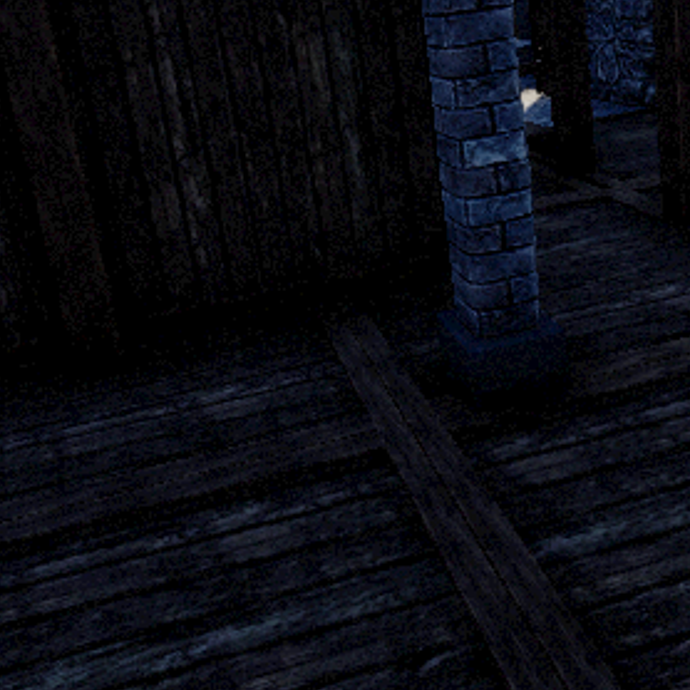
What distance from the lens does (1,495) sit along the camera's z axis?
14.3ft

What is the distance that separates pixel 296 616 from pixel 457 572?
2.12 ft

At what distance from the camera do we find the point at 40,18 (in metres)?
4.46

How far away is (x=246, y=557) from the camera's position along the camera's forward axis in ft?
12.0

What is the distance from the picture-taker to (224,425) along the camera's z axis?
4.64 meters

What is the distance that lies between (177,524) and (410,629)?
1259 millimetres

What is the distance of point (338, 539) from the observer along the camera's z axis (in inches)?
145

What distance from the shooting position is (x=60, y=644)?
3.36m

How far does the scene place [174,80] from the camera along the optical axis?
193 inches

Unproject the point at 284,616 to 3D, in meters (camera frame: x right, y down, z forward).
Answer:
(-0.24, 1.00, 3.33)

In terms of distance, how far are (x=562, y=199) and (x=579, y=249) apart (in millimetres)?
1234

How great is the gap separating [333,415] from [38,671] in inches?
75.3

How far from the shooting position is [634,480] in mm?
3765

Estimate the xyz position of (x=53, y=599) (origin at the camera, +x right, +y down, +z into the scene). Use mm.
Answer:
(-1231, 1021, 3590)

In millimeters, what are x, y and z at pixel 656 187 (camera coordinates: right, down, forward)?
(2892, -1501, 7355)

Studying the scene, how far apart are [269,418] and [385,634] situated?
1.69m

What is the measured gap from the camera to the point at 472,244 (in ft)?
13.4
